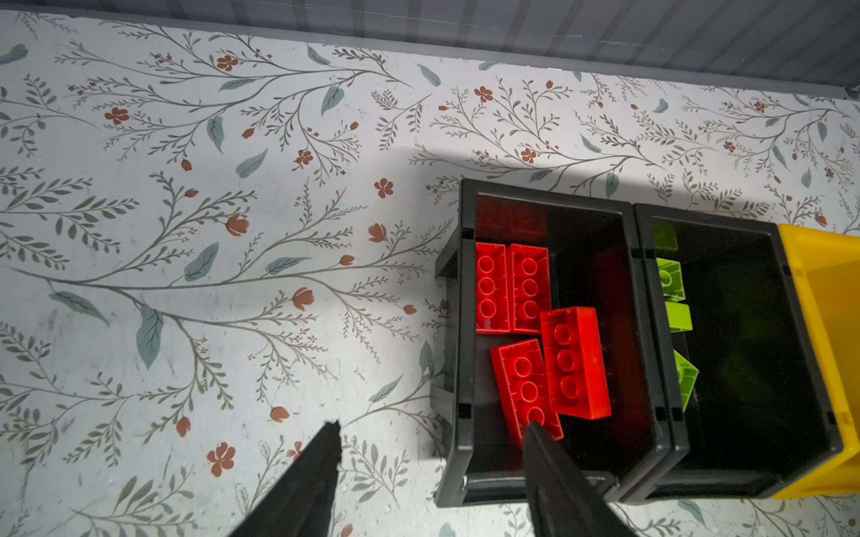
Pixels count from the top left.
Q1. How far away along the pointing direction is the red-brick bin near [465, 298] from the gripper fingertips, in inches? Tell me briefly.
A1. I'd say 3.1 inches.

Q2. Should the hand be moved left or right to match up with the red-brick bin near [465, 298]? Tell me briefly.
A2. Confirmed: right.

